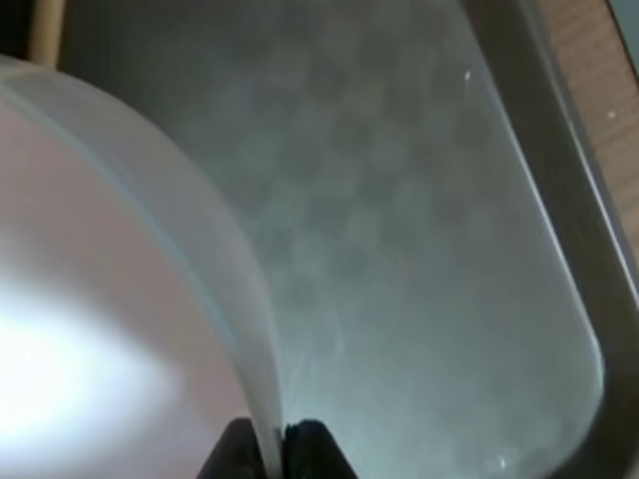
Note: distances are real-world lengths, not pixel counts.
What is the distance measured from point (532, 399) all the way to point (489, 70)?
110mm

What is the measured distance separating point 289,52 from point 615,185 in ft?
0.40

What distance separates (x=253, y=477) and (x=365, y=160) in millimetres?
152

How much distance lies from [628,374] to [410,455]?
79 mm

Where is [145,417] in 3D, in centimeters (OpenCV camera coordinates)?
(-3.0, 3.1, 12.6)

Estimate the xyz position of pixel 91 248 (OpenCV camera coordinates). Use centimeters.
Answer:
(-3.8, 0.1, 11.9)

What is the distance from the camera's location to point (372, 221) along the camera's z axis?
0.731ft

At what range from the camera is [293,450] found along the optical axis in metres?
0.08

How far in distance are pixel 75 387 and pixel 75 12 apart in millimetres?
106

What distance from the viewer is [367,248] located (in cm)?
22.4

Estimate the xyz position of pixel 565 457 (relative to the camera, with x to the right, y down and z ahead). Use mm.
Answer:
(84, 74, 260)

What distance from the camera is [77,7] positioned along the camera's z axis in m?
0.19

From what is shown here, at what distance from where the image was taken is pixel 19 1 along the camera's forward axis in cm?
18.2

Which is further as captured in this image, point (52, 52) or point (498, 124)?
point (498, 124)

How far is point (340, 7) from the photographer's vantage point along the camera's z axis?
0.683 ft

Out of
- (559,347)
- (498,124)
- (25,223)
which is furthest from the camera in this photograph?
(559,347)

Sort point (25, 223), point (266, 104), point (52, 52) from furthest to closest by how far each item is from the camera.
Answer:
point (266, 104) → point (52, 52) → point (25, 223)

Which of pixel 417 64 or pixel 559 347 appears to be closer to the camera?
pixel 417 64

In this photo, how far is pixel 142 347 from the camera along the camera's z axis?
0.12 meters

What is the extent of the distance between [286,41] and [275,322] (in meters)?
0.08

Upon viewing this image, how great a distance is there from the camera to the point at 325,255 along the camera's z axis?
0.22 meters

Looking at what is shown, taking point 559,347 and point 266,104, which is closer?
point 266,104

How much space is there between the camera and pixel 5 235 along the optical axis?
0.400 feet
